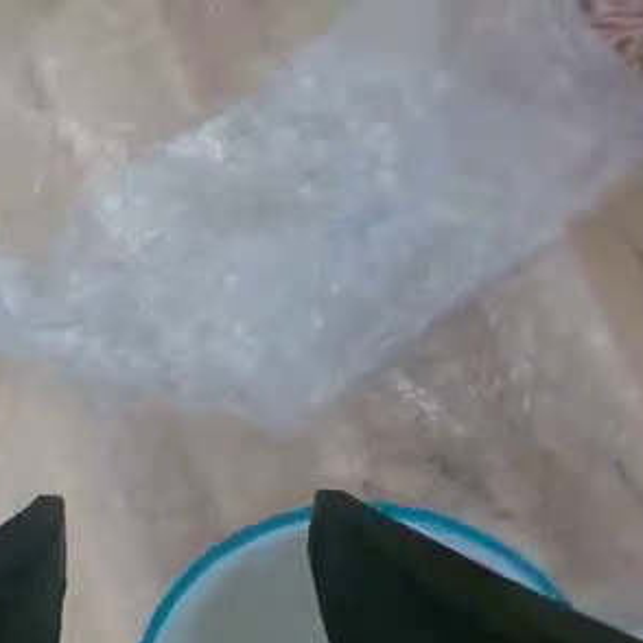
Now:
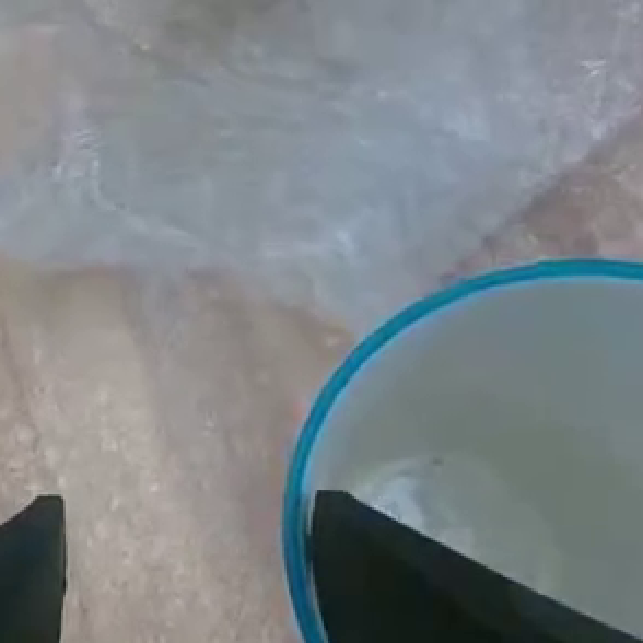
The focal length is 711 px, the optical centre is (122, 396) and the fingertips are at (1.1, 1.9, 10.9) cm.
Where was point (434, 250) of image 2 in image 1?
[348, 363]
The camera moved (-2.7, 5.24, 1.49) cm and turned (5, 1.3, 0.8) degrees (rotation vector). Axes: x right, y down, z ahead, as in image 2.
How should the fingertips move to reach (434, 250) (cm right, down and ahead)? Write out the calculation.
In image 1: (348, 363)
Lens distortion: small
Corrected for the turn = (348, 363) rotated by (-5, -1.3, -0.8) degrees = (330, 422)
Disparity in y = 422 - 250 = 172 px
Pixels from centre = 422 - 396 = 26 px
Depth = (focal length * move down - pixels from centre * move ahead) / disparity = (711 * 5.24 - 26 * 1.49) / 172 = (3725.64 - 38.74) / 172 = 3686.9 / 172 = 21.4 cm
Right of the camera = (x - centre x) * depth / focal length = (434 - 122) * 21.4 / 711 = 9.4 cm
Down from the camera = (y - centre y) * depth / focal length = (250 - 396) * 21.4 / 711 = -4.4 cm
Offset = (right, down, depth) - fingertips = (9.4, -4.4, 21.4) - (1.1, 1.9, 10.9) = (8.3, -6.3, 10.5) cm
Is that point where the fingertips would close? no
